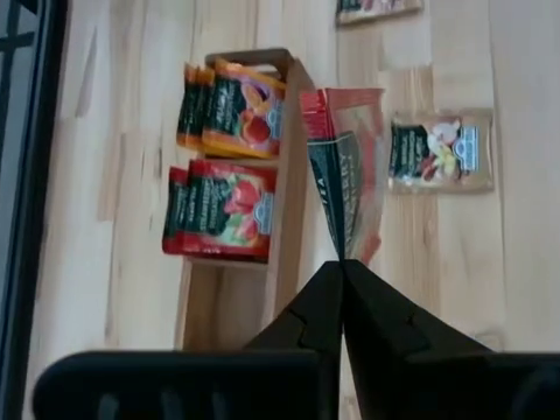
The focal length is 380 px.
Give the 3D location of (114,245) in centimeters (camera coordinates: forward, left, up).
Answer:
(38.6, 16.2, -3.5)

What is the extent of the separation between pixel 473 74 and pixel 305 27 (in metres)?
0.153

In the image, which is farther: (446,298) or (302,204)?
(302,204)

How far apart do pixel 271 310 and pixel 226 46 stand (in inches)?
10.13

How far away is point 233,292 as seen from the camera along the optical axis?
0.324 m

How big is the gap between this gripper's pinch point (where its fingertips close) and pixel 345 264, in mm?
10

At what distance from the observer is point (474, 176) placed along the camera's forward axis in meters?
0.269

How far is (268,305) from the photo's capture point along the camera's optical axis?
0.268 meters

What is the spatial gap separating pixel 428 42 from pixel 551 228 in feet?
0.565

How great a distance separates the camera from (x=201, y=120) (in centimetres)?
28.7

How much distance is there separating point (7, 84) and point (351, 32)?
79.42 inches

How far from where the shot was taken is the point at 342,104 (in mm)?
95

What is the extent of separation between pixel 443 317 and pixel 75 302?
34.9cm

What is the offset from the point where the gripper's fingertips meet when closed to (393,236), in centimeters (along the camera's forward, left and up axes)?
(18.0, -7.0, 0.0)

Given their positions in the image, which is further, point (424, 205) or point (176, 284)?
point (176, 284)

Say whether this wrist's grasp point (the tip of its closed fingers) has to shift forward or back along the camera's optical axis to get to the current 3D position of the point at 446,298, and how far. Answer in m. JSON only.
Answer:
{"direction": "forward", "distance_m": 0.159}

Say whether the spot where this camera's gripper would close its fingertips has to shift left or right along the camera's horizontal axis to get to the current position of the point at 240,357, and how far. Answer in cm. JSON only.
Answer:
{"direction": "left", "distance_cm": 2.2}

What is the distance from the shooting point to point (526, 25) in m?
0.274

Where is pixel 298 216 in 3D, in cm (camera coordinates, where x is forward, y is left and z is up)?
(30.5, -1.5, -0.5)

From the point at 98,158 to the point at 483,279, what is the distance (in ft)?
1.254

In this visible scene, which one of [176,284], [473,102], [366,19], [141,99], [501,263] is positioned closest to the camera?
[501,263]

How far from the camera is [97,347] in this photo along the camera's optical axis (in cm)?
37.5

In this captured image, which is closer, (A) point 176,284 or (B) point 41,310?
(A) point 176,284

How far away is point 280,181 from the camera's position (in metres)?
0.279

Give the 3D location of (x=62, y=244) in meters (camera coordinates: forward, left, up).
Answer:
(0.410, 0.226, -0.036)

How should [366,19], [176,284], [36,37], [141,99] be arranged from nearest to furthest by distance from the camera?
[366,19] < [176,284] < [141,99] < [36,37]

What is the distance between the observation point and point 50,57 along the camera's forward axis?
449 millimetres
